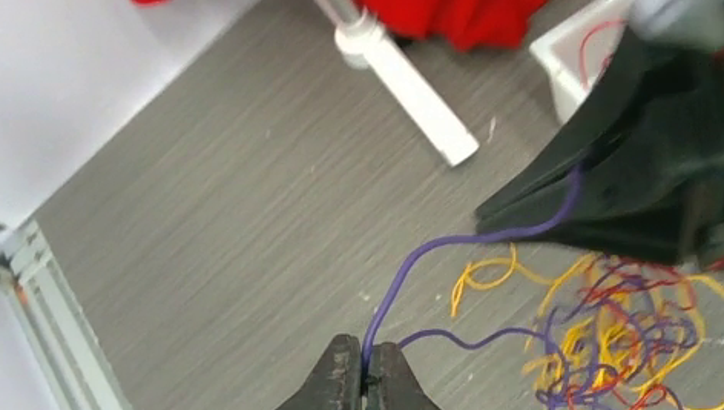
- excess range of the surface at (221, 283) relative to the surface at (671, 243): 40.7 cm
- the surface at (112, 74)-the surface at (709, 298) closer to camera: The surface at (709, 298)
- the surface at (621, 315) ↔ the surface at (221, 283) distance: 36.4 cm
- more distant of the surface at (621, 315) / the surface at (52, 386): The surface at (52, 386)
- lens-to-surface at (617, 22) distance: 53.8 cm
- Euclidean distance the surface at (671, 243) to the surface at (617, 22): 35.6 cm
